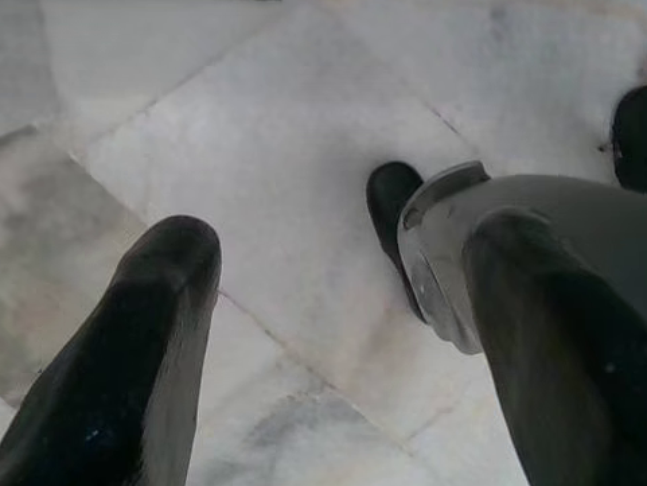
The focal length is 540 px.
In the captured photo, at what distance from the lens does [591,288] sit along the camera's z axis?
7.3cm

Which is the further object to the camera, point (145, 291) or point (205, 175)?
point (205, 175)

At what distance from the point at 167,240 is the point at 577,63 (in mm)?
603

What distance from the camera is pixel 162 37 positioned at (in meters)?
0.557

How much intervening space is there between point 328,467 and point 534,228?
2.069ft

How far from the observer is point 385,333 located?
626mm

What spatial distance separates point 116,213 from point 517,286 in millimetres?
578

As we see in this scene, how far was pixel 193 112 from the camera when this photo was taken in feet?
1.884

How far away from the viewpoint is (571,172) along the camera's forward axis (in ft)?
1.959

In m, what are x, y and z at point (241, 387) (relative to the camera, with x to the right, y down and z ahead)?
(-0.099, 0.170, 0.637)

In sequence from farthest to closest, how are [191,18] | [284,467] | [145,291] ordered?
[284,467], [191,18], [145,291]

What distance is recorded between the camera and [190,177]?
0.589 metres

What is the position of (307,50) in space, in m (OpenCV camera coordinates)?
(-0.018, -0.206, 0.565)

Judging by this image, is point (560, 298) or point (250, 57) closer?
point (560, 298)

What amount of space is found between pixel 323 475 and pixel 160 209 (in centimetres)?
37.6

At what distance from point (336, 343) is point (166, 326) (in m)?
0.574

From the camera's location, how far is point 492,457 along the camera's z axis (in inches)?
25.88

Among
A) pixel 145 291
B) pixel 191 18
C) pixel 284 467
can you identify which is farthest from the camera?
pixel 284 467

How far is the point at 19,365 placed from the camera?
63.1cm

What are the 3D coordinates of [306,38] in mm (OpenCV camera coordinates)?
(-20, -219, 562)

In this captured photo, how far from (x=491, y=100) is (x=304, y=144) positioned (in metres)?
0.208

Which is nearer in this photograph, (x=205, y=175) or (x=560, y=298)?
(x=560, y=298)

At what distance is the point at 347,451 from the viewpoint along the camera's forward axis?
0.655 m
